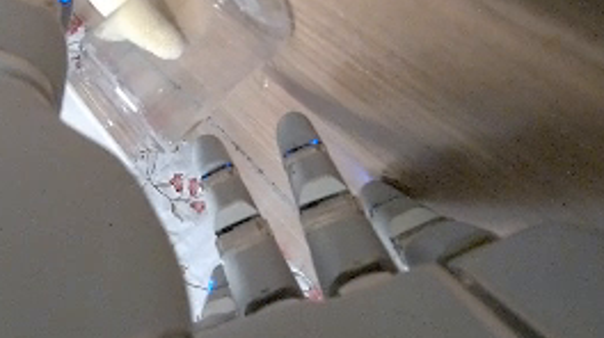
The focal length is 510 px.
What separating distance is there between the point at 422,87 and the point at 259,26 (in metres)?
0.054

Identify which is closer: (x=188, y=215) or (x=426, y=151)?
(x=426, y=151)

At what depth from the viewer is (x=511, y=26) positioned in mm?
104

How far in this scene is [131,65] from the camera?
148 millimetres

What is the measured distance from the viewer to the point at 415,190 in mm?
189

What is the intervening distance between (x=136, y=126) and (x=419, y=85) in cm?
8.0

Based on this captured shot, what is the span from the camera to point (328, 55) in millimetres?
170

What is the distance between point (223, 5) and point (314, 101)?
60 millimetres

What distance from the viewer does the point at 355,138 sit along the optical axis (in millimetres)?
199

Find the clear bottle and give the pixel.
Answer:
(188, 44)

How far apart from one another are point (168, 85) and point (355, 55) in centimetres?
5.5

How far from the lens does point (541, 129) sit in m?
0.118

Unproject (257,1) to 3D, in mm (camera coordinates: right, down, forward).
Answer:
(-15, -48, 161)

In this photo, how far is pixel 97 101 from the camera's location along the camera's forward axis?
147mm

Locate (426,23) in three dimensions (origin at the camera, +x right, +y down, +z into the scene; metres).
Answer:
(0.025, -0.029, 0.122)

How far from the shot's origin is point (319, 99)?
0.657ft

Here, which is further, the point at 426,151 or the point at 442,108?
the point at 426,151
